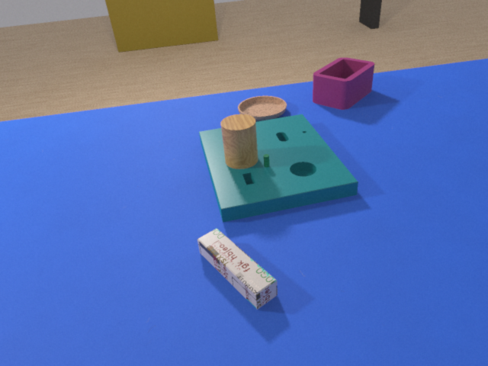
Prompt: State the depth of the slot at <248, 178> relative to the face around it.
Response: 0.012 m

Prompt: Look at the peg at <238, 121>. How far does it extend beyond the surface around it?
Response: 0.044 m

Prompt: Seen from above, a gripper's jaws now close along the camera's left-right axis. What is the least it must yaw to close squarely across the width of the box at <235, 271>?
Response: 35 deg

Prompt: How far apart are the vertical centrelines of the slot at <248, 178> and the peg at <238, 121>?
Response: 0.036 m

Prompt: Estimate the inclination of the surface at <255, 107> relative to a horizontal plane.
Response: 0 deg

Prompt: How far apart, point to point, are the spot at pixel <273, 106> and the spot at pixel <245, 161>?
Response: 0.176 m

